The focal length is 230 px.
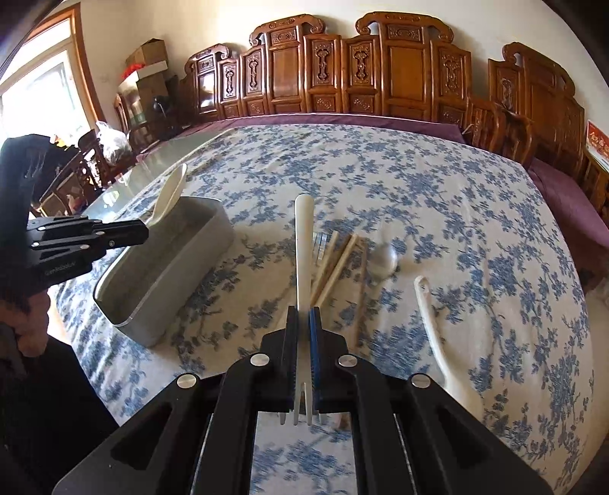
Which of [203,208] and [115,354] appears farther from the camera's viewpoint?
[203,208]

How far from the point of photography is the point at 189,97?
1.46 meters

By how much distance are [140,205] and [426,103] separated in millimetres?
1288

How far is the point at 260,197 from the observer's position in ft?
1.26

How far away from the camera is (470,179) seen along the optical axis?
1.172ft

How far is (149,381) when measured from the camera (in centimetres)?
18.8

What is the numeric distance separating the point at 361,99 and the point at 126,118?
1830 mm

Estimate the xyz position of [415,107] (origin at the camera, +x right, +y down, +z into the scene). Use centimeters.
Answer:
(57.5, -76.7, 92.7)

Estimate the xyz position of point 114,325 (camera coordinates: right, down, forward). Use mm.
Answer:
(-198, 72, 179)

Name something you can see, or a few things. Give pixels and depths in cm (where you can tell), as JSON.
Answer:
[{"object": "blue-flowered tablecloth", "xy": [381, 171], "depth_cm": 39.6}, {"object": "white plastic fork", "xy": [303, 244], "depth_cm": 14.8}, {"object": "small clear plastic spoon", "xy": [383, 259]}]

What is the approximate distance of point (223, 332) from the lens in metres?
0.23

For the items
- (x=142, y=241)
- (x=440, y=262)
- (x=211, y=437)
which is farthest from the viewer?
(x=440, y=262)

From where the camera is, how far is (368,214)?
0.32 metres

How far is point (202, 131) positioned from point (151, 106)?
2.362 feet

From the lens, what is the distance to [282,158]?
1.568 feet

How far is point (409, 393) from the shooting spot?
2.47 inches

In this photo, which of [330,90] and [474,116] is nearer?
[474,116]

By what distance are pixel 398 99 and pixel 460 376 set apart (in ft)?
4.14
